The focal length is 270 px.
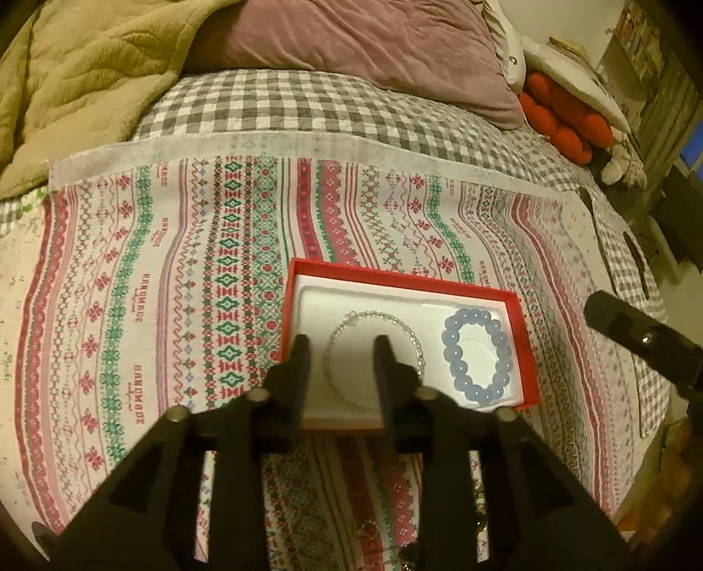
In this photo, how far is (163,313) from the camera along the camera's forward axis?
0.520ft

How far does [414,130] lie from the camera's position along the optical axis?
313 millimetres

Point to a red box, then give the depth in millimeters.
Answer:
[404, 281], 170 millimeters

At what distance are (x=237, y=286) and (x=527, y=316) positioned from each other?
28.7 cm

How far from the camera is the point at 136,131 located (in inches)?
8.10

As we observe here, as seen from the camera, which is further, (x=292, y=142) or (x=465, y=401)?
(x=292, y=142)

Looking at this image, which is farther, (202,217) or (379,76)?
(379,76)

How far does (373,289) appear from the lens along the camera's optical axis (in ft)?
0.553

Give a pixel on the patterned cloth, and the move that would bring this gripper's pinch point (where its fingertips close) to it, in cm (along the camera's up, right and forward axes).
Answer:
(198,308), offset (1.3, -9.9, 3.9)

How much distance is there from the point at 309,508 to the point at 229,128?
12.93 inches

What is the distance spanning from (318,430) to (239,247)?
152 millimetres

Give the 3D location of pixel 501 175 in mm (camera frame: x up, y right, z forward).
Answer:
(153, 245, 338)

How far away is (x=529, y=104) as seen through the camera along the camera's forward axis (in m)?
0.592

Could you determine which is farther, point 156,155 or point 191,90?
point 191,90

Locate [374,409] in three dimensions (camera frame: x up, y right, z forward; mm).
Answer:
(-74, 19, 137)

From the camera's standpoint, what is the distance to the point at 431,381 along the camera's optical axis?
0.154 metres

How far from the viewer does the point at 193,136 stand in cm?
20.7

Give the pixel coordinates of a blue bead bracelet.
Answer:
(453,341)

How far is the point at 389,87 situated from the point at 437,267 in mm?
394

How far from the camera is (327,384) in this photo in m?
0.138

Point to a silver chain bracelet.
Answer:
[398, 319]
